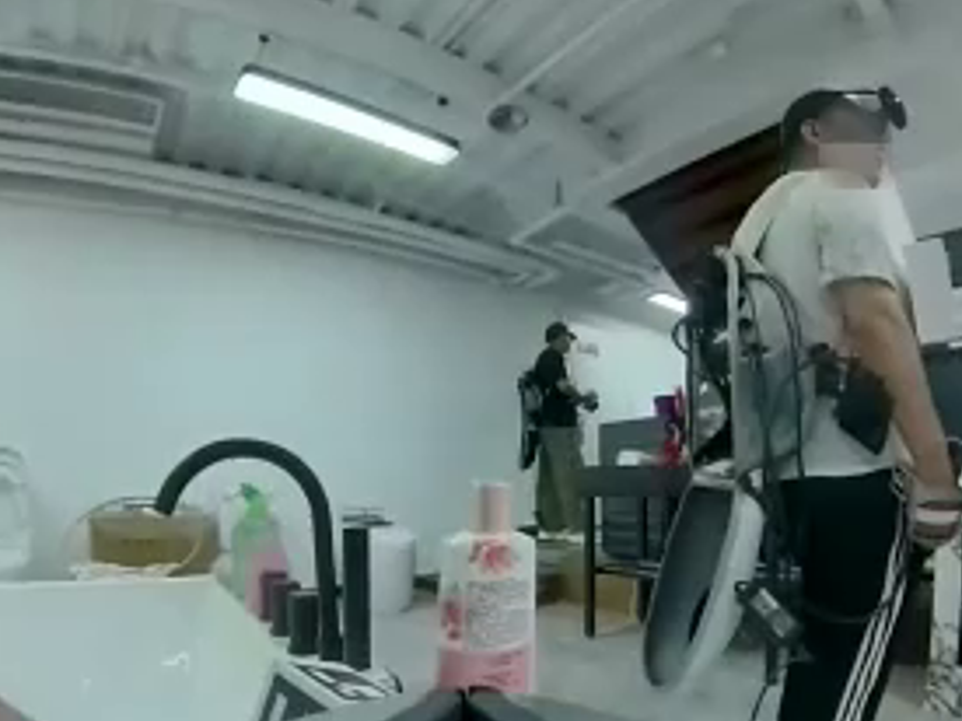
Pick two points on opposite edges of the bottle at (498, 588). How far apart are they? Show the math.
Real span ≈ 5.6 cm
Opposite edges: (442, 588), (533, 588)
Apparent span = 533 − 442 = 91 px
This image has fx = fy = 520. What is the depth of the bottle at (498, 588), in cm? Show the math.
Distance = focal length × real span ÷ apparent span = 520 × 5.6 ÷ 91 = 32.0 cm
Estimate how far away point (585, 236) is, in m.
4.110
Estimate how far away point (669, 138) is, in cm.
271.6
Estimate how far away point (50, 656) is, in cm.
89.8
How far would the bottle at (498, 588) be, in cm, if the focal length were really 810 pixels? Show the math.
Distance = focal length × real span ÷ apparent span = 810 × 5.6 ÷ 91 = 49.8 cm
